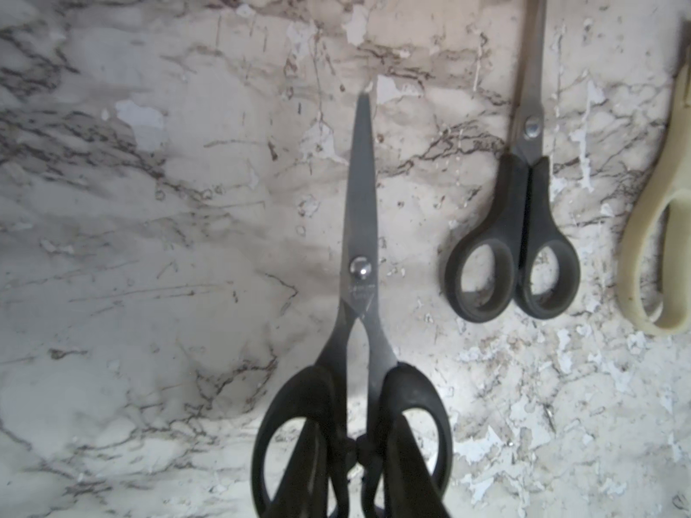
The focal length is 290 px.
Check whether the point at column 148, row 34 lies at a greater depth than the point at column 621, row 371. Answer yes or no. No.
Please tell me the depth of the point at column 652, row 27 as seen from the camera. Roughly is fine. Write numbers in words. Thirteen centimetres.
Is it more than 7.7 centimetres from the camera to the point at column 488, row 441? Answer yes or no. Yes.
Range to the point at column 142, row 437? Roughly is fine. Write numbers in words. Eleven centimetres.
